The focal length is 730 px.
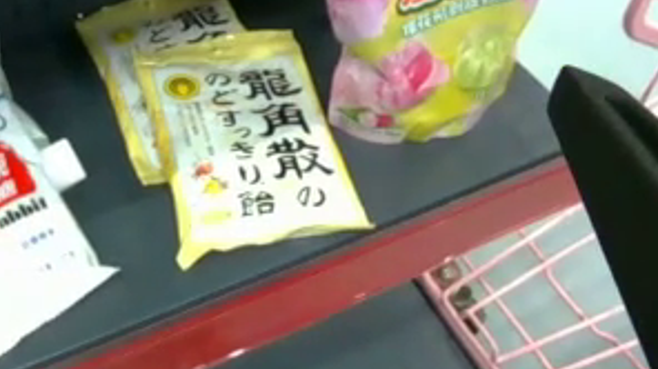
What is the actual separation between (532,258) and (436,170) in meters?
0.61

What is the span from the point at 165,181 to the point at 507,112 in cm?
27.1

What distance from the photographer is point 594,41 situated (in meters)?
1.55

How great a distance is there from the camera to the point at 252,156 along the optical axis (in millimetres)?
500

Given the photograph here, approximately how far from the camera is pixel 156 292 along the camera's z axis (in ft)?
1.50

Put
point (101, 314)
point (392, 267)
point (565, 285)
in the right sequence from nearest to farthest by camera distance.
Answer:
1. point (101, 314)
2. point (392, 267)
3. point (565, 285)

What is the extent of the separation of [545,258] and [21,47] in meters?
0.80

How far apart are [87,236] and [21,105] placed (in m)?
0.14

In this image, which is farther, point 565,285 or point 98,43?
point 565,285

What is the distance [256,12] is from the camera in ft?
2.05

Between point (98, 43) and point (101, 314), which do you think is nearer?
point (101, 314)

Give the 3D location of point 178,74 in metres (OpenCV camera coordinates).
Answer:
(-0.113, -0.081, 0.536)

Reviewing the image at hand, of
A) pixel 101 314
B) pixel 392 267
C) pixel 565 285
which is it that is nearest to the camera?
pixel 101 314

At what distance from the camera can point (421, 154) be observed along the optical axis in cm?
55.5

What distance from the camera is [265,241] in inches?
18.79

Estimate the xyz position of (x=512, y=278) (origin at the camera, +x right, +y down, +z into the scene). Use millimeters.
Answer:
(246, 129, 1074)

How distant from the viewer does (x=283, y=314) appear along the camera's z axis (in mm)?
499

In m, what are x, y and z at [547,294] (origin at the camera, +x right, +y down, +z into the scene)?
(0.294, 0.150, 1.082)

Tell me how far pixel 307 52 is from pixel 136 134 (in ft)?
0.53

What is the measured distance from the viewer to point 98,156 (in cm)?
51.3

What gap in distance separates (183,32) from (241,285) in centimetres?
22.3

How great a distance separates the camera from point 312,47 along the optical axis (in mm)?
600
